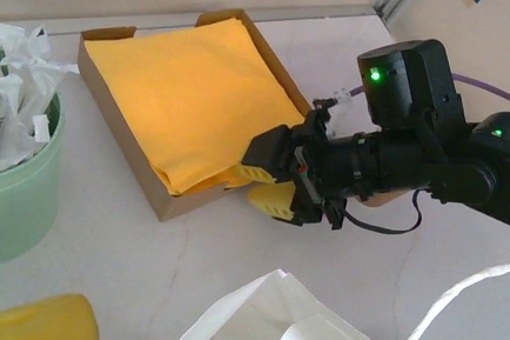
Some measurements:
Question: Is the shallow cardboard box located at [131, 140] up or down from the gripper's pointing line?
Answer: Go down.

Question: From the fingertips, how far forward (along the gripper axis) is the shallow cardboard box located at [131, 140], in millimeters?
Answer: It's 339 mm.

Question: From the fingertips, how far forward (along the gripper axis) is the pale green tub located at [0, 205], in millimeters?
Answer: It's 185 mm.

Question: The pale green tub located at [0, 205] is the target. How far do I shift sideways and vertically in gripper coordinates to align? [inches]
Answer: Shift 8.4 in left and 3.7 in down.

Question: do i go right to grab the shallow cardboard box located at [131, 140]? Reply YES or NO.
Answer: NO

